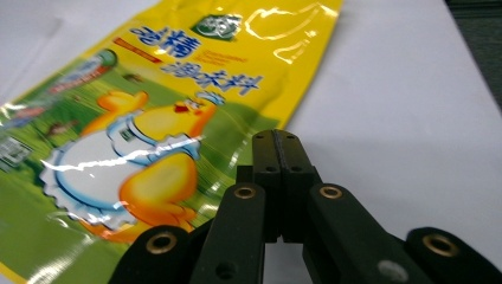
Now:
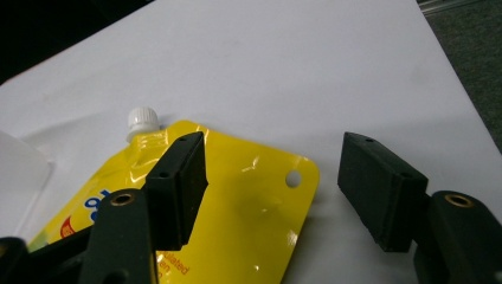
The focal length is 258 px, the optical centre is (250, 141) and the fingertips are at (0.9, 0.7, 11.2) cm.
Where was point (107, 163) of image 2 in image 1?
[141, 14]
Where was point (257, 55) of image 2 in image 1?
out of view
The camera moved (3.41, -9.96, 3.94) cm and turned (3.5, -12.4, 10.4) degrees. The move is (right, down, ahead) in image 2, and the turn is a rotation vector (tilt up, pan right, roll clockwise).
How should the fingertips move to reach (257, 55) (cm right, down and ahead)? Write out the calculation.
In image 1: out of view, so can't triangulate
Depth by eye ≈ 18.4 cm
Right of the camera = (x − centre x) × depth / focal length = (257 − 250) × 18.4 / 258 = 0.5 cm
Down from the camera = (y − centre y) × depth / focal length = (55 − 141) × 18.4 / 258 = -6.1 cm
From the fingertips = (right, down, depth) − fingertips = (0.5, -6.1, 18.4) − (0.9, 0.7, 11.2) = (-0.4, -6.8, 7.2) cm
Would closing now pinch that exact spot? no
